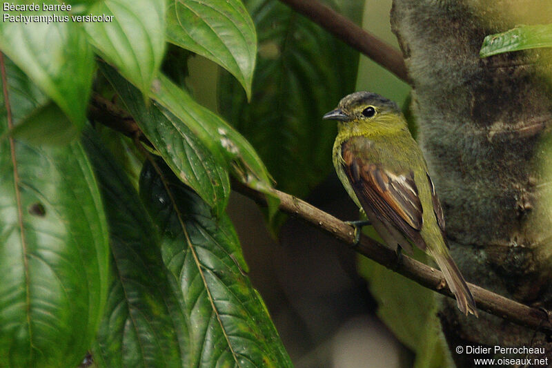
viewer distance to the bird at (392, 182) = 45 centimetres
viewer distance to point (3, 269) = 28 centimetres
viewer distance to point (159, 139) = 32 centimetres
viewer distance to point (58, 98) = 24 centimetres
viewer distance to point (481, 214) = 42 centimetres
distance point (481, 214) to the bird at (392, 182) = 5 centimetres
